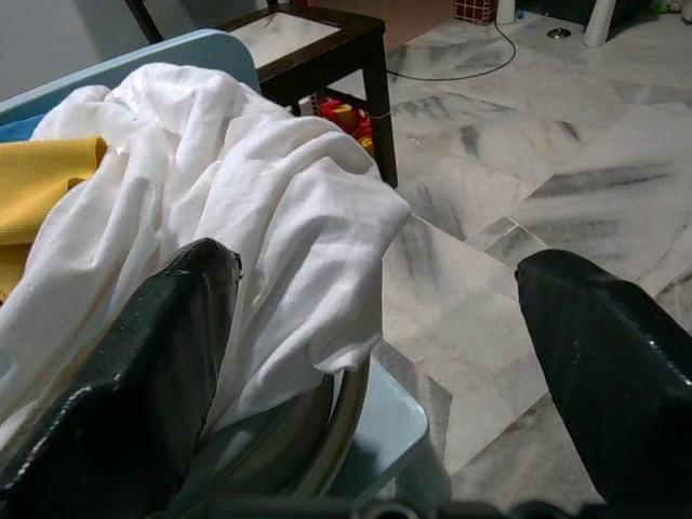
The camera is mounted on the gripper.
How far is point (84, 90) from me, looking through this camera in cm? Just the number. 28.9
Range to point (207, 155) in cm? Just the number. 23.3
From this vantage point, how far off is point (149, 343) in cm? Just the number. 6.0
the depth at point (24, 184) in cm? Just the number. 20.9
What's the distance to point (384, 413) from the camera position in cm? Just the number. 47.4
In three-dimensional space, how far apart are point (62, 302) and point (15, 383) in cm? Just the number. 3.0
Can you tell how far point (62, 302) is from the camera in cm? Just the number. 15.4
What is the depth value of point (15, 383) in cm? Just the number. 14.8
